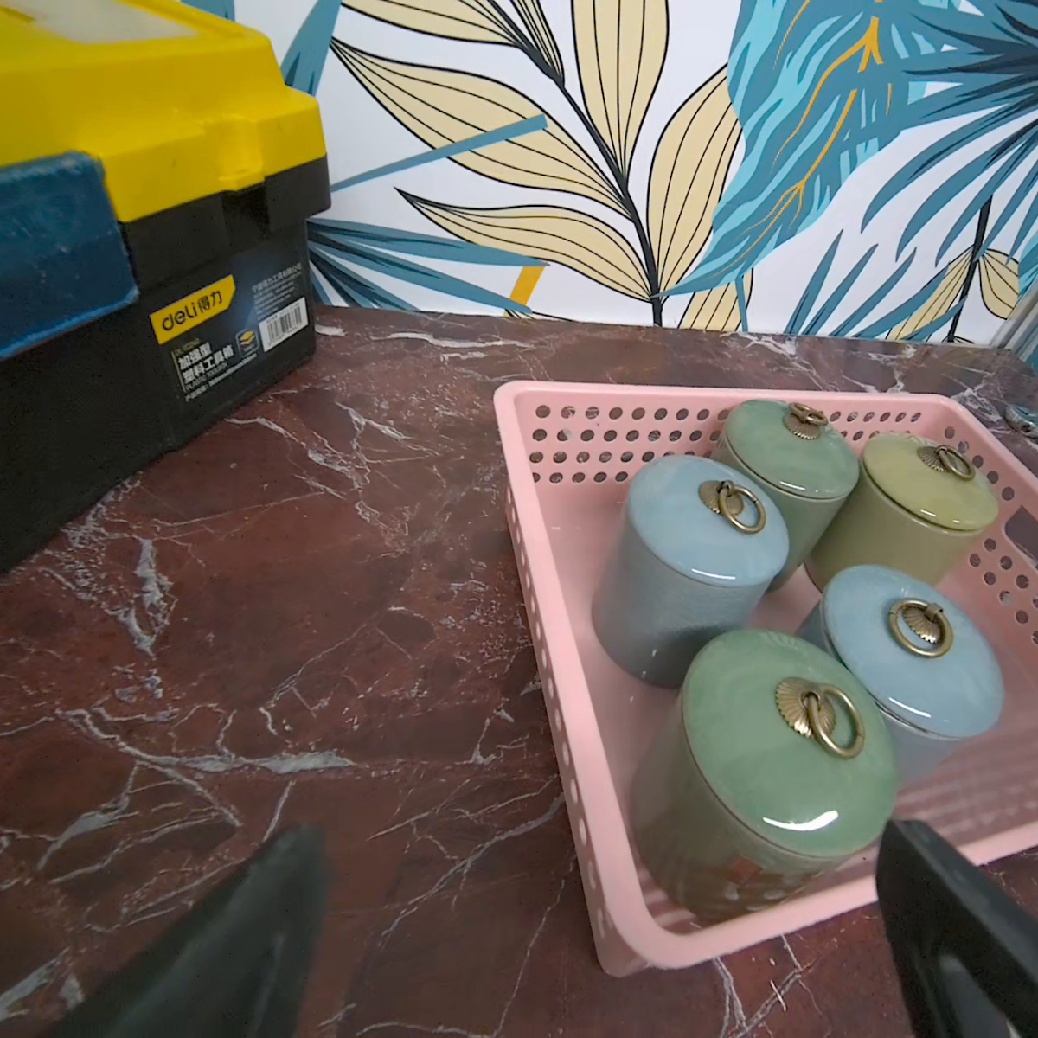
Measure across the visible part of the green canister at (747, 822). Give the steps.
Actual span: about 10.9 cm
Opposite edges: (699, 917), (832, 658)
Apparent span = sqrt((832 - 699)^2 + (917 - 658)^2) = 291 px
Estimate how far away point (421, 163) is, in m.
0.462
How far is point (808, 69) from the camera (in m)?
0.508
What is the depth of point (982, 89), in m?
0.570
